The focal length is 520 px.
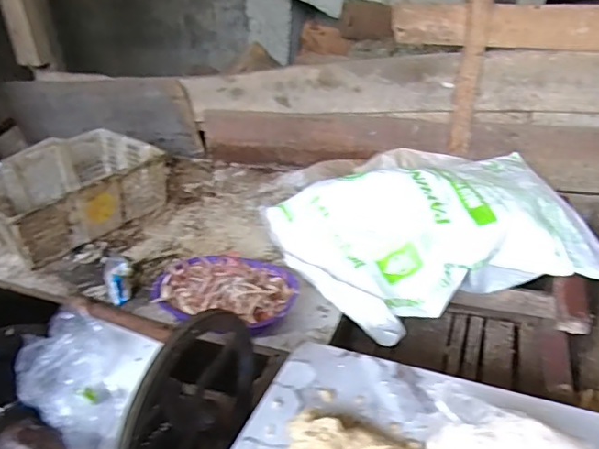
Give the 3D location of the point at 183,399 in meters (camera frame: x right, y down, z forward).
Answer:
(-0.143, 0.216, 0.636)

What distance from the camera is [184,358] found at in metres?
0.650

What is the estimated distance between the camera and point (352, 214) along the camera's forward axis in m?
1.167

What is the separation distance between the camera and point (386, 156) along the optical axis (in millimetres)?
1589

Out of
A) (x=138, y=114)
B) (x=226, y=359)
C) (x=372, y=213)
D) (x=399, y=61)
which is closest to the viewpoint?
(x=226, y=359)

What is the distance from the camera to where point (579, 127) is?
144.2cm

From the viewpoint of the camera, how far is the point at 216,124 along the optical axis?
1.756m

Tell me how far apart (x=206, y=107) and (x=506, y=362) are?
117.7 centimetres

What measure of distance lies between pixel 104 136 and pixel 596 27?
1.416 metres

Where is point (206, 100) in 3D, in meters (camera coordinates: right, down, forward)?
(-0.304, -0.407, 1.700)

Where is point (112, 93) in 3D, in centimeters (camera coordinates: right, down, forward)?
(-66.3, -46.3, 183.7)

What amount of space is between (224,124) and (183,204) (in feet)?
1.184

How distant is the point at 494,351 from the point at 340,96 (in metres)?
0.850

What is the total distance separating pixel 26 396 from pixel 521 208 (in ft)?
3.012

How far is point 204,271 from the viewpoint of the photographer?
110.9cm

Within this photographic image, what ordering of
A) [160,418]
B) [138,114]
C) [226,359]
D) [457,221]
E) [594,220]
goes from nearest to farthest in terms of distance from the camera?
1. [160,418]
2. [226,359]
3. [457,221]
4. [594,220]
5. [138,114]

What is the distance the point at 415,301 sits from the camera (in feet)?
3.425

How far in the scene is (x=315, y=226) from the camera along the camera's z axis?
1.162m

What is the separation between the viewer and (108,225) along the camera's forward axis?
1.418m

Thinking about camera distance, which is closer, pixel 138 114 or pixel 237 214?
pixel 237 214

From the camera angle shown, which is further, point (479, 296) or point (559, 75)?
point (559, 75)

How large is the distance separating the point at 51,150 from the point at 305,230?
0.848m

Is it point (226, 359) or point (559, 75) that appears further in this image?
point (559, 75)
